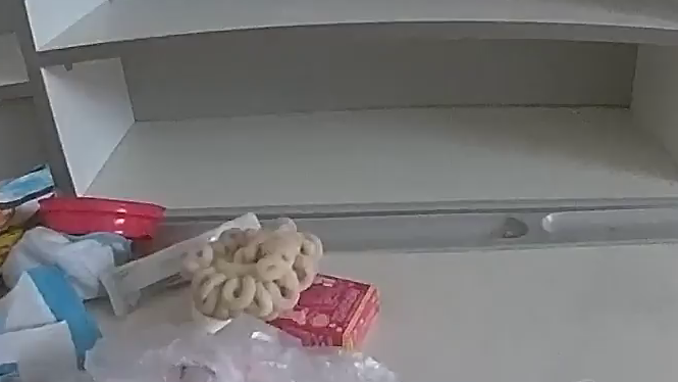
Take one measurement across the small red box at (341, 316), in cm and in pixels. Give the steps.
Physical size ≈ 3.9 cm
Edge pixels: (301, 296), (369, 330)
Apparent size = √((369 - 301)² + (330 - 296)²) = 76 px
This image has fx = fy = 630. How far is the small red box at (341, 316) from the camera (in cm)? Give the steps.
Depth = focal length · physical size / apparent size = 630 · 3.9 / 76 = 32.3 cm
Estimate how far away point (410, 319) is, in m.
0.33
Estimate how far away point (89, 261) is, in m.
0.34
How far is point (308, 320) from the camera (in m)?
0.31
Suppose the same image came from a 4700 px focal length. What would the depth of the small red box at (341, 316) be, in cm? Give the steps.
Depth = focal length · physical size / apparent size = 4700 · 3.9 / 76 = 241.2 cm
